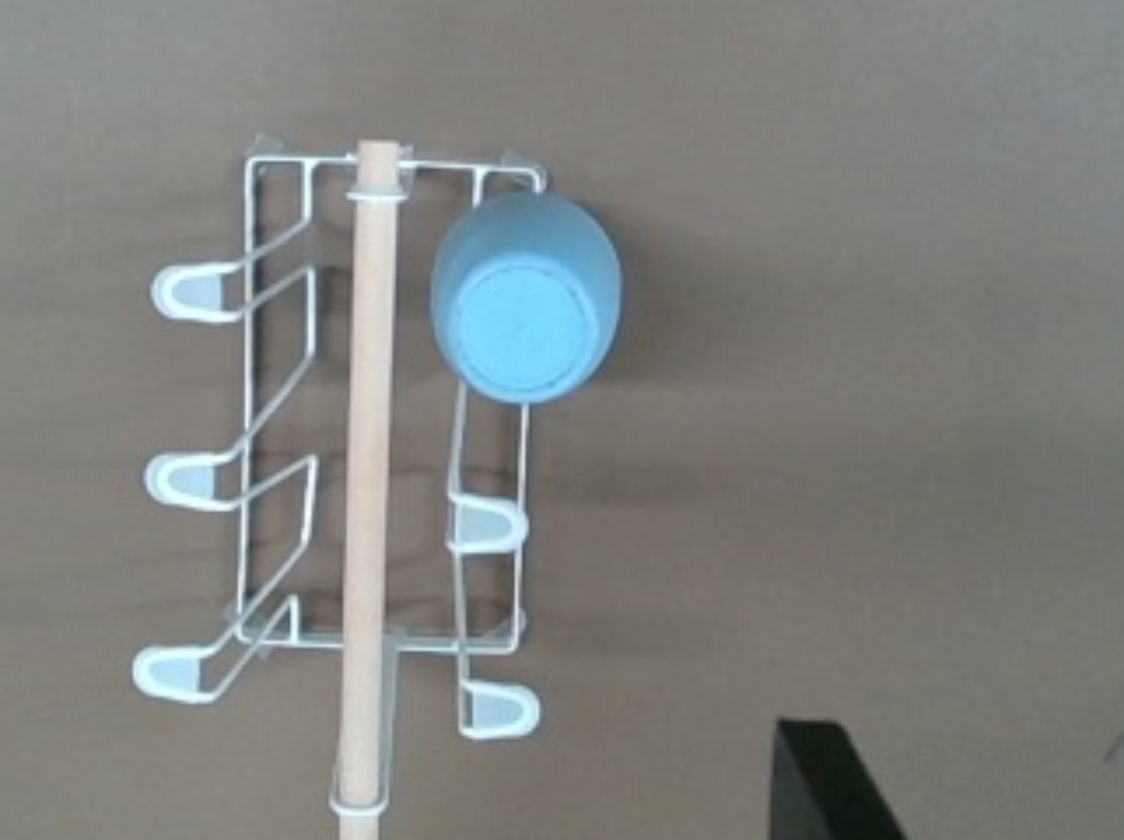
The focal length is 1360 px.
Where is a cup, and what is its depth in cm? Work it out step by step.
Position in the image: (523, 299)
Endpoints: (432, 297), (621, 297)
Span in the image = 621 − 432 = 189 px
Actual span ≈ 6.6 cm
Distance from the camera = focal length × actual span ÷ span in the image = 1360 × 6.6 ÷ 189 = 47.5 cm
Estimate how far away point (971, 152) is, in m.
0.615
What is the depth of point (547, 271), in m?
0.463
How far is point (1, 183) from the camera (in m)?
0.618
